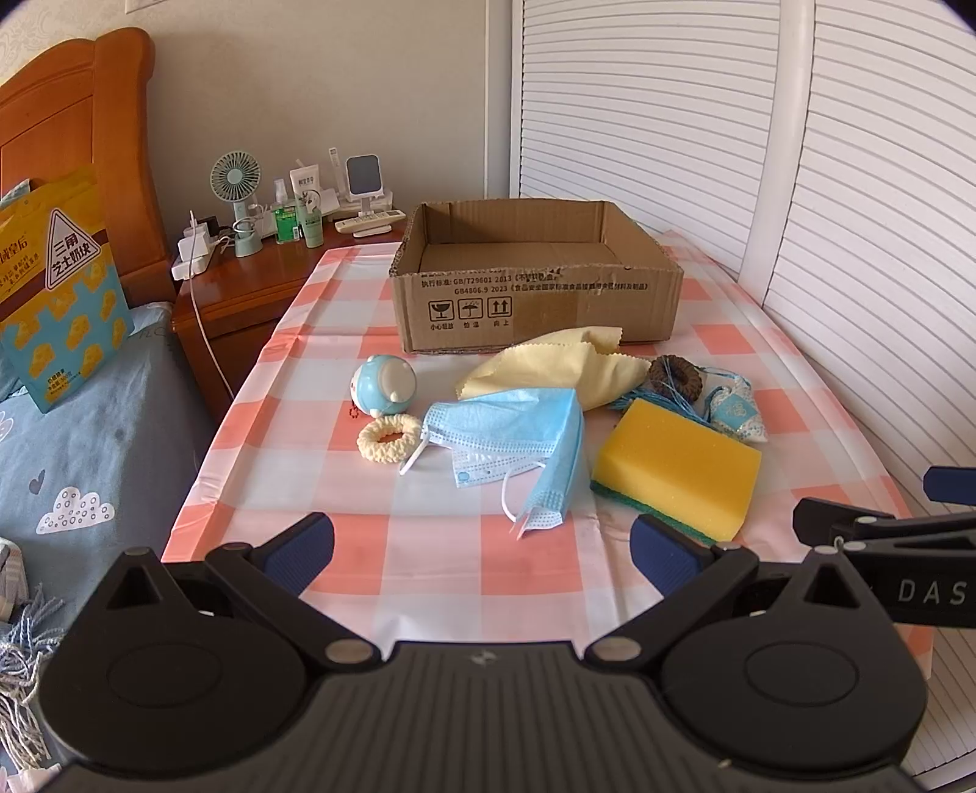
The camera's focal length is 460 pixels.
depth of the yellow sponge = 10 in
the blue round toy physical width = 2 in
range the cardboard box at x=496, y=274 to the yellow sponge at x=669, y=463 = 8 in
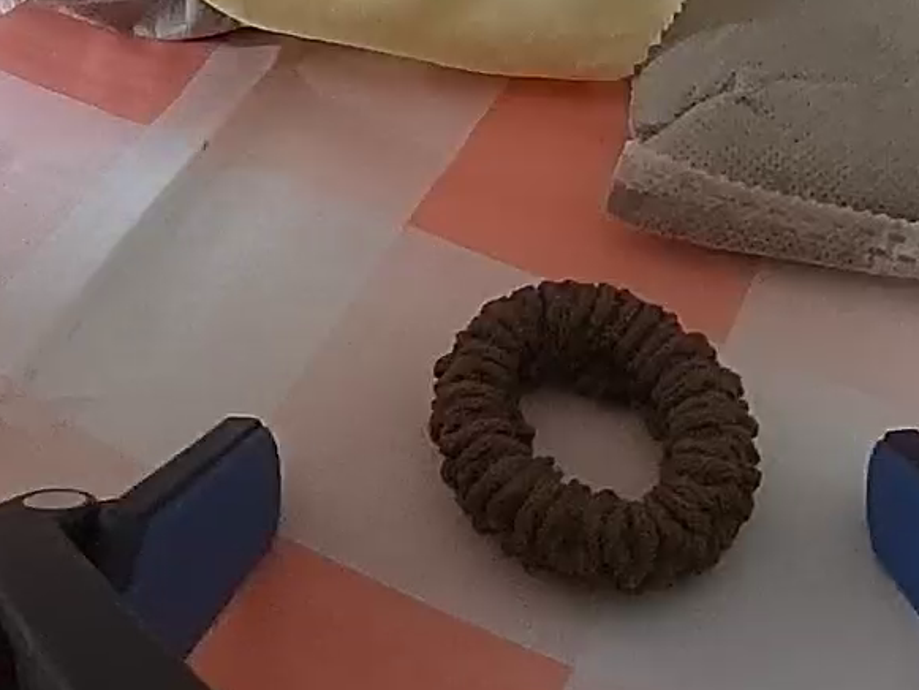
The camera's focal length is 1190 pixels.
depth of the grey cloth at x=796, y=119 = 8 in
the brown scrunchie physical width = 2 in
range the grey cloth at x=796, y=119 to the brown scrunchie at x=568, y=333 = 2 in
